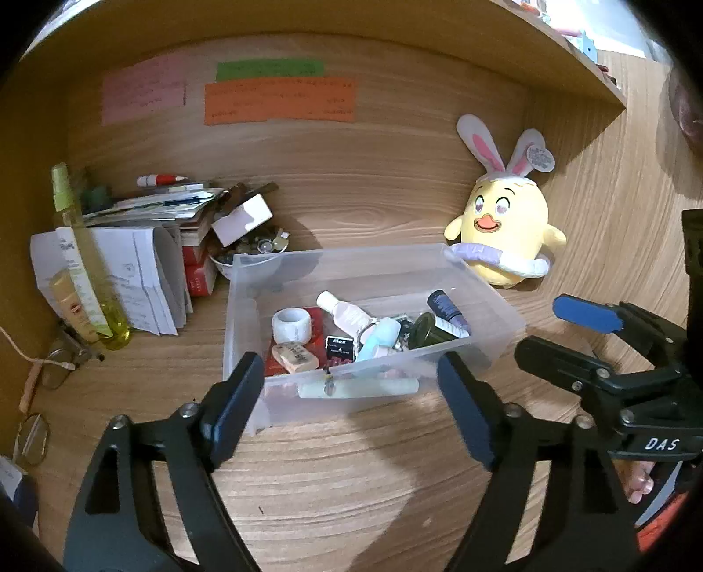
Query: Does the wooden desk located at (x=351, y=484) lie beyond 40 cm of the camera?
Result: nope
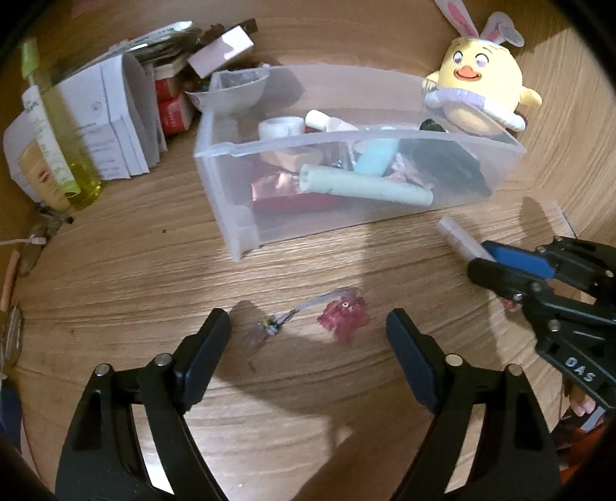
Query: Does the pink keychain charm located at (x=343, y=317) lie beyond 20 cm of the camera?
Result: nope
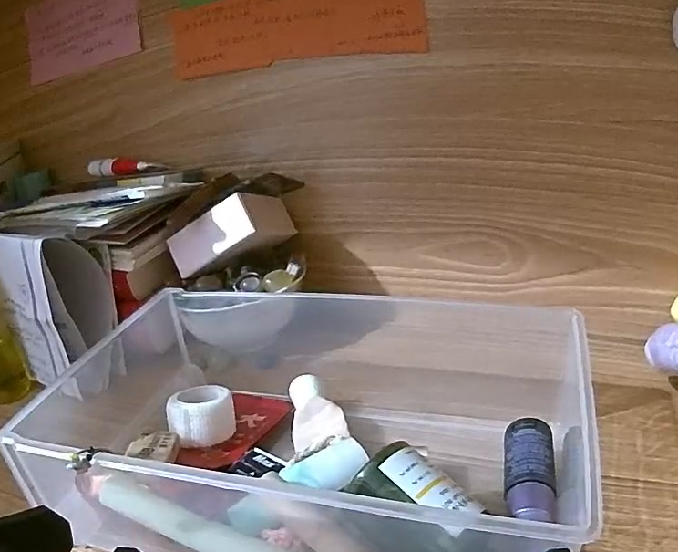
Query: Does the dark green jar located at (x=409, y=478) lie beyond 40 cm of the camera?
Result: nope
